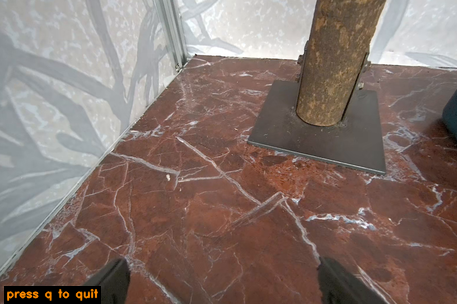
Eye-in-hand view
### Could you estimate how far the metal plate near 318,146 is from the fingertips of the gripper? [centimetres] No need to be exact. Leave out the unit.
18

